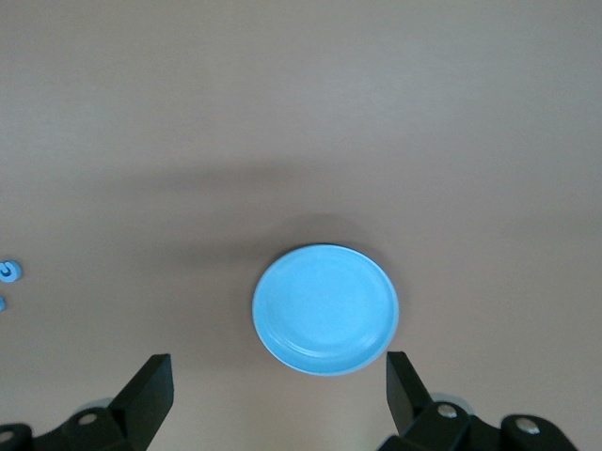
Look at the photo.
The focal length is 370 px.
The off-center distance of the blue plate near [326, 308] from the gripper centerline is 4.8 centimetres to the right.
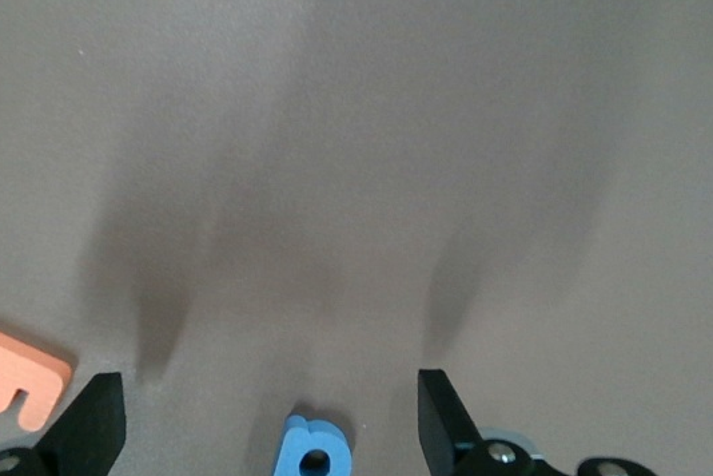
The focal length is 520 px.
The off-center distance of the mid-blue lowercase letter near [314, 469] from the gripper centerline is 1.4 centimetres to the right.
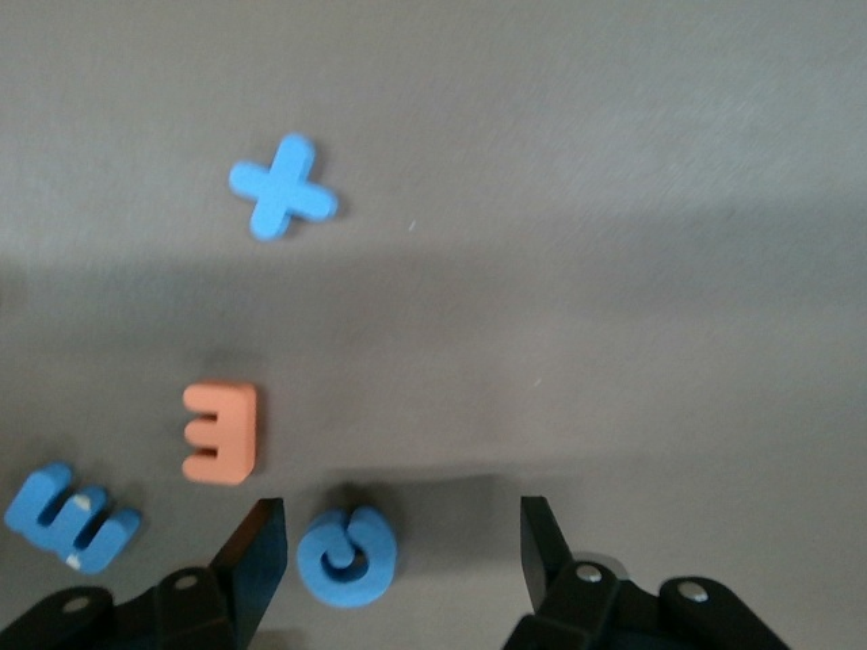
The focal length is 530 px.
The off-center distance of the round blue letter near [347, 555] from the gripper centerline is 1.8 centimetres to the left.
